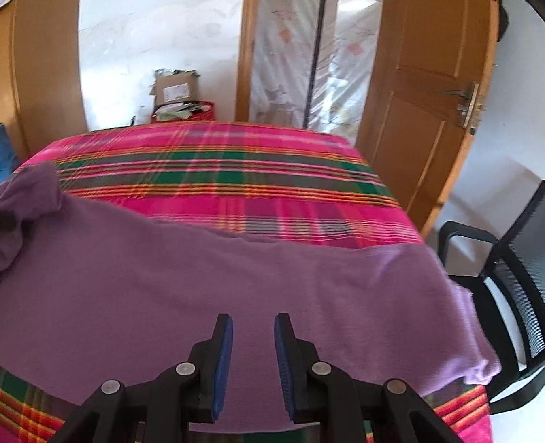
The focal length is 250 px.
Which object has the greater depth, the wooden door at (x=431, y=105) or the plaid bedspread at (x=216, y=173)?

The farther one is the wooden door.

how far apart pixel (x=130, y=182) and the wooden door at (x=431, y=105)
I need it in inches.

Roughly 41.5 in.

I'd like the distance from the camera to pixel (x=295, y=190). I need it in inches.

12.2 in, roughly.

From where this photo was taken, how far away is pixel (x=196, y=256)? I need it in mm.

About 181 mm.

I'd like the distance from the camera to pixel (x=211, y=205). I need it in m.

The camera is 0.264 m from pixel (x=211, y=205).

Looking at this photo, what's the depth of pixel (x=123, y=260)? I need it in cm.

About 16.9 cm.

